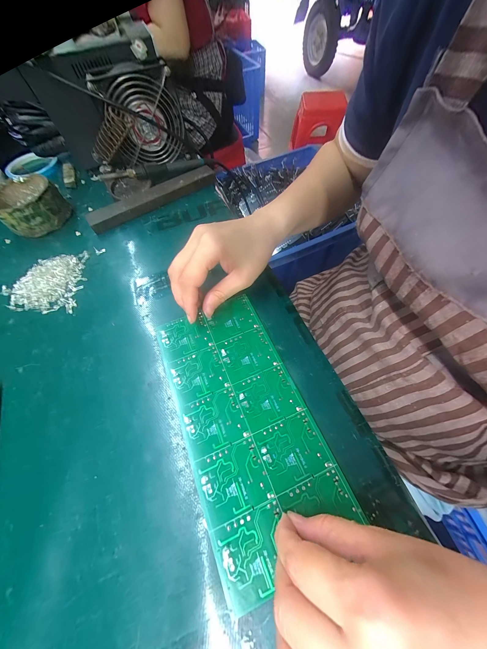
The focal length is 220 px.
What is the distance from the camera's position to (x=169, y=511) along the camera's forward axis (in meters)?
0.173

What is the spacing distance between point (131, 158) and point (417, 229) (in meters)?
0.426

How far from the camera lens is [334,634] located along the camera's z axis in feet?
0.296

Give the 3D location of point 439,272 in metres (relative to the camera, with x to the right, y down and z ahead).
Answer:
(0.136, -0.036, 0.153)

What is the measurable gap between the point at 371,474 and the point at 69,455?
10.05 inches

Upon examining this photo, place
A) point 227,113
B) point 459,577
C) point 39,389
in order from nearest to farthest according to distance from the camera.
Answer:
point 459,577
point 39,389
point 227,113

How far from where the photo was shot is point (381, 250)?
199mm

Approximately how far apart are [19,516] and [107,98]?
1.551ft

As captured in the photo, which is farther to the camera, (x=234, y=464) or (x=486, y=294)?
(x=234, y=464)

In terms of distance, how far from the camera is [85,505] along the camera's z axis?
6.93 inches

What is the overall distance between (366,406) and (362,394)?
13 mm

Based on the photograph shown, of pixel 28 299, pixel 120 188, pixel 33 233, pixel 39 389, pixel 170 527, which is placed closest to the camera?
pixel 170 527

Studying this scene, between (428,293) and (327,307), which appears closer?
(428,293)

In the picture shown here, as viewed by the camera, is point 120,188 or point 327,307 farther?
point 120,188

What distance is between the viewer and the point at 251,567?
5.90 inches

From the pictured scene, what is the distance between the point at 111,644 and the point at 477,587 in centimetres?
21.2

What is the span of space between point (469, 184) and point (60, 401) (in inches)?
14.42

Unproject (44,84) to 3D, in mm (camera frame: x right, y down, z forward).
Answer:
(-257, -309, 285)

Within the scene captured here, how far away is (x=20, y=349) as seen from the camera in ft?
0.797

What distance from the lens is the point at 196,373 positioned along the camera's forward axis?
216 millimetres

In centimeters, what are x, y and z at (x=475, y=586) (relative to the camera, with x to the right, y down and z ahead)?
(9.7, 10.9, 9.2)

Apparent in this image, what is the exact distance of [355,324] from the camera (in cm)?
26.9

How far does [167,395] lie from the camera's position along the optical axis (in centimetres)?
21.6
